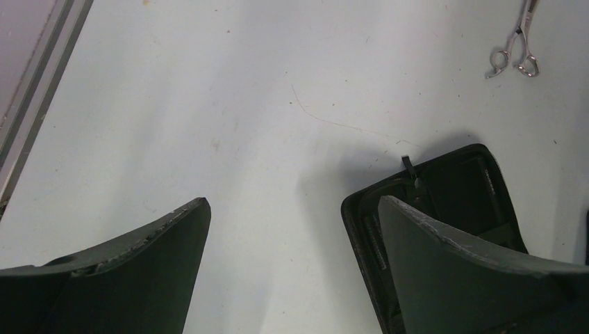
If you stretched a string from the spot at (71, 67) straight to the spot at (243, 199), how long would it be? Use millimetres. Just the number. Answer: 223
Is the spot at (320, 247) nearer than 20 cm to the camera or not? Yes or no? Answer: no
